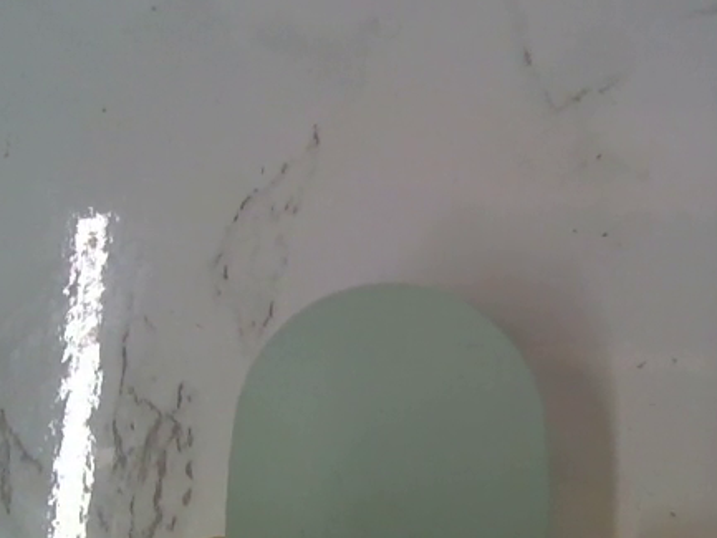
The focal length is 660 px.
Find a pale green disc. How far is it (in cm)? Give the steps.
Location: (388, 505)
Edge pixels: (229, 499), (547, 499)
Span in the image = 547 − 229 = 318 px
Real span ≈ 3.9 cm
Distance from the camera = focal length × real span / span in the image = 660 × 3.9 / 318 = 8.1 cm
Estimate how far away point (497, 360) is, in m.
0.081
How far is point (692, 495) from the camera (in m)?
0.104
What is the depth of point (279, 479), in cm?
8.0
